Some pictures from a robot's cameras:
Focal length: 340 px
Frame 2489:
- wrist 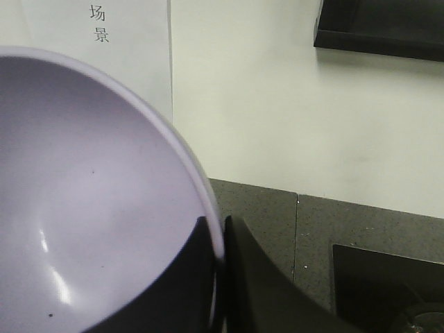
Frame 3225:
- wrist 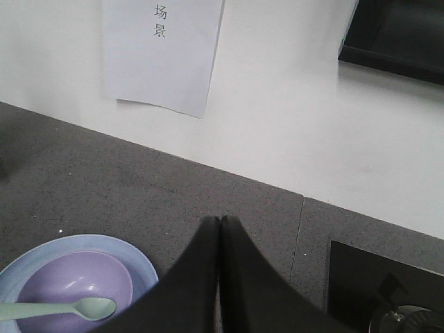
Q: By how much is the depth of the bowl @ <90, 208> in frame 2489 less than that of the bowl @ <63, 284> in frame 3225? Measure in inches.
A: 12.3 inches
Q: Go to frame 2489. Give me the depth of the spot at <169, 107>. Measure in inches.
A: 23.5 inches
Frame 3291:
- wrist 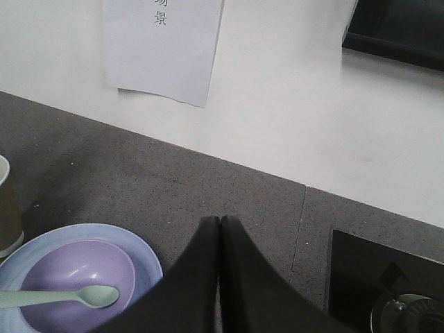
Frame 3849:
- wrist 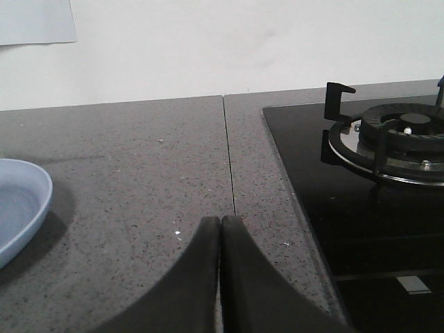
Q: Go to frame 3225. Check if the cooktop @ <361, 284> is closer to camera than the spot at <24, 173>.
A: Yes
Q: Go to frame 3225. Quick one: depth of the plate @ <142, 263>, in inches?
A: 20.1 inches
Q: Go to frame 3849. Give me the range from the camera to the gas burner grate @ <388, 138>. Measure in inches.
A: 13.9 inches
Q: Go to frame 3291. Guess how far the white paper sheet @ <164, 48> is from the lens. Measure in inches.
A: 25.4 inches
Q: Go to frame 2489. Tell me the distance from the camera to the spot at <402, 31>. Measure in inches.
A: 15.4 inches
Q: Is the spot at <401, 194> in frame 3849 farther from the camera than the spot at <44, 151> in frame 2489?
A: Yes
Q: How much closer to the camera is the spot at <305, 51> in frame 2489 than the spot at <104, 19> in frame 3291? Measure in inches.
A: 5.5 inches
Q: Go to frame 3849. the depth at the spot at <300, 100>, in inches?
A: 22.9 inches
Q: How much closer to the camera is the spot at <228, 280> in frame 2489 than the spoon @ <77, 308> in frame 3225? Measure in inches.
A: 13.3 inches
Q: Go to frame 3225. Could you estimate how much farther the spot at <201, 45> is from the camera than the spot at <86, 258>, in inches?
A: 5.7 inches
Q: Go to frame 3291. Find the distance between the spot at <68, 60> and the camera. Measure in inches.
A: 29.0 inches
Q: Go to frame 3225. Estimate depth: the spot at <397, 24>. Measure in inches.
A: 18.5 inches
